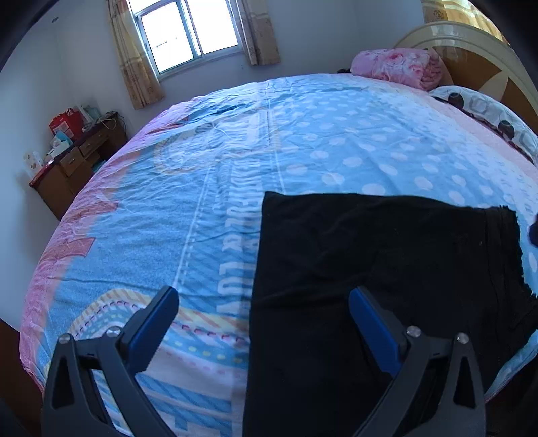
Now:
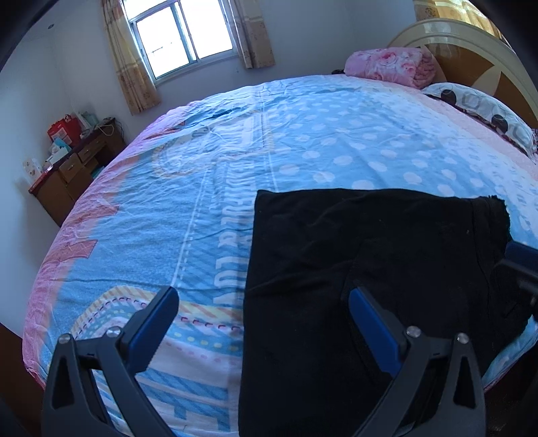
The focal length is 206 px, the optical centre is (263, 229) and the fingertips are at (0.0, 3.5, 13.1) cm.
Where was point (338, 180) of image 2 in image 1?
[348, 182]
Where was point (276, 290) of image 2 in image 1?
[287, 302]
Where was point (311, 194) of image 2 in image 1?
[324, 199]
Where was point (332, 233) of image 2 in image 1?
[346, 242]
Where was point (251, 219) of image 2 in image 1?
[258, 222]
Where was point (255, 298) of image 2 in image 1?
[263, 309]
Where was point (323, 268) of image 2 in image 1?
[338, 280]
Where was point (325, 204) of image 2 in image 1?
[339, 210]
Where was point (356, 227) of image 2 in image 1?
[371, 236]
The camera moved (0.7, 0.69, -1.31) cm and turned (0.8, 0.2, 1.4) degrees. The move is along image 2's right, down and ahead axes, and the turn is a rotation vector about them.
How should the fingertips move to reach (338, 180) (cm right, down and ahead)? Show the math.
Same point in image 1: (348, 182)
Lens distortion: small
Corrected for the turn = (348, 182) rotated by (-0.8, -0.2, -1.4) degrees = (346, 183)
Disparity in x = 346 - 338 = 8 px, too small to triangulate
Depth by eye ≈ 27.3 cm
Right of the camera ≈ 10.8 cm
Down from the camera ≈ -7.0 cm
From the fingertips = (right, down, depth) - fingertips = (10.8, -7.0, 27.3) - (0.0, 3.5, 13.1) = (10.8, -10.5, 14.2) cm
Is that point where the fingertips would close? no
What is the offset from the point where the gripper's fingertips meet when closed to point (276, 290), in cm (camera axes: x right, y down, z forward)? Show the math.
Same point in image 1: (287, 302)
Lens distortion: too large to triangulate
Depth by eye ≈ 14.8 cm
Right of the camera = (x - centre x) × depth / focal length = (276 - 263) × 14.8 / 206 = 0.9 cm
Down from the camera = (y - centre y) × depth / focal length = (290 - 229) × 14.8 / 206 = 4.4 cm
From the fingertips = (right, down, depth) - fingertips = (0.9, 4.4, 14.8) - (0.0, 3.5, 13.1) = (0.9, 0.9, 1.7) cm
Is that point where the fingertips would close? maybe
